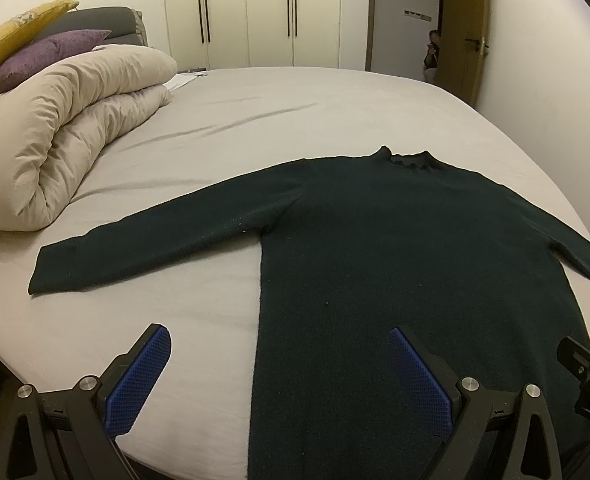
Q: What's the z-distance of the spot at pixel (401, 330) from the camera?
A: 3.9 inches.
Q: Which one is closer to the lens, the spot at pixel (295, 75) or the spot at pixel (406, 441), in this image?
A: The spot at pixel (406, 441).
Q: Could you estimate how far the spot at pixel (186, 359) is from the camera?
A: 8.1 inches.
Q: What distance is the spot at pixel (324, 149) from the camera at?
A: 19.6 inches.
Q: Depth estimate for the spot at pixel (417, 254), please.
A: 11.4 inches.
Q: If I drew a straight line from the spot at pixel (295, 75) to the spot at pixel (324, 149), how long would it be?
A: 34.2 inches.
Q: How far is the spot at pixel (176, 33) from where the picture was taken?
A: 67.2 inches.
